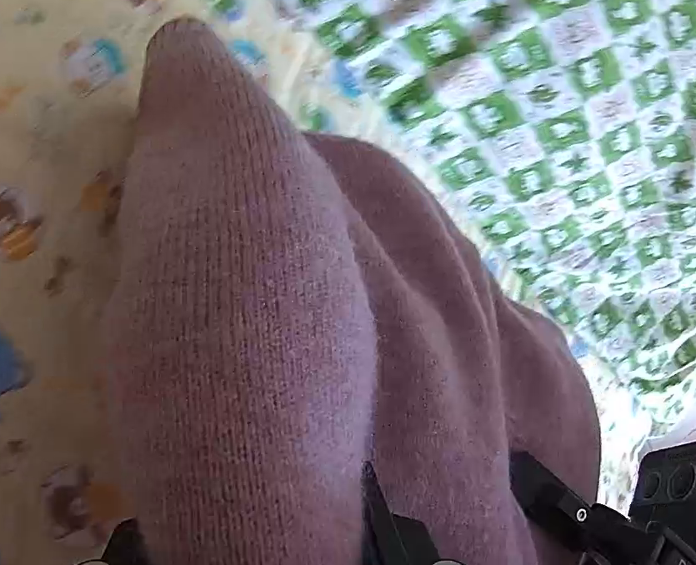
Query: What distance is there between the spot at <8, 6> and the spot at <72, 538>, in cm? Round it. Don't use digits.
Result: twenty-two centimetres
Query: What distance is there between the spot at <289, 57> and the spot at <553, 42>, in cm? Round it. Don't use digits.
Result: eighteen centimetres
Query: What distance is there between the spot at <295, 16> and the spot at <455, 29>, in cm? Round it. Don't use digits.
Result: ten centimetres
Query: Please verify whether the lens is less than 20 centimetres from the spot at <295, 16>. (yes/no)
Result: no
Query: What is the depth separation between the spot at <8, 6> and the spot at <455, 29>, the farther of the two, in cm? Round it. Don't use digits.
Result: fifteen centimetres
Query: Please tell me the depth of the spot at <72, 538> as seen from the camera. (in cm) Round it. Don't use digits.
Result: fourteen centimetres
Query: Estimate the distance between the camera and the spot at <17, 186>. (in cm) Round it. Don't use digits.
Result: sixteen centimetres
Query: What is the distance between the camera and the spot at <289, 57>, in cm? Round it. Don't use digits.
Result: twenty-nine centimetres
